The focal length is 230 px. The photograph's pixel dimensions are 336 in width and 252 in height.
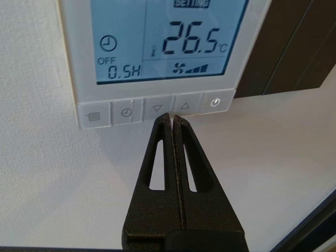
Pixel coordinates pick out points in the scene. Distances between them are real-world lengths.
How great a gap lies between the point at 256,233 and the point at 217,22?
432mm

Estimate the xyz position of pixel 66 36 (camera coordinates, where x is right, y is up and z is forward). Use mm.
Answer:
(-37, 33, 81)

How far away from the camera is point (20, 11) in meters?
0.09

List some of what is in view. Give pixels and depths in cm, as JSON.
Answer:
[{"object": "down-arrow button", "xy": [158, 108], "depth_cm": 11.8}, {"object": "up-arrow button", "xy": [185, 105], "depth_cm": 12.3}, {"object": "power button", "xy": [215, 102], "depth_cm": 13.0}]

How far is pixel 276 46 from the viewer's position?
0.13 meters

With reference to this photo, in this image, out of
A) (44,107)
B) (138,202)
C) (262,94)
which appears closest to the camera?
(138,202)

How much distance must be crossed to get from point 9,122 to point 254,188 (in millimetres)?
264

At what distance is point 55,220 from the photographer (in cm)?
18.2

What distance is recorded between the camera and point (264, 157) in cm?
23.7

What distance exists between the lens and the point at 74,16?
7.7 cm

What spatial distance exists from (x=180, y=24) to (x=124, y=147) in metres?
0.09

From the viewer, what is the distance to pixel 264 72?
13.9 centimetres

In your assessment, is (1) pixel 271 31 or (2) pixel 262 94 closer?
(1) pixel 271 31

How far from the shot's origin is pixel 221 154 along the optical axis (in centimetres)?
20.4

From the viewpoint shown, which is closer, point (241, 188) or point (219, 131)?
point (219, 131)

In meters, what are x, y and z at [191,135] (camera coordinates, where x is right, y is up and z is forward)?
(0.011, -0.005, 0.112)

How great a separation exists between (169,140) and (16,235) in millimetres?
165

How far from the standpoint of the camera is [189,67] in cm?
11.0
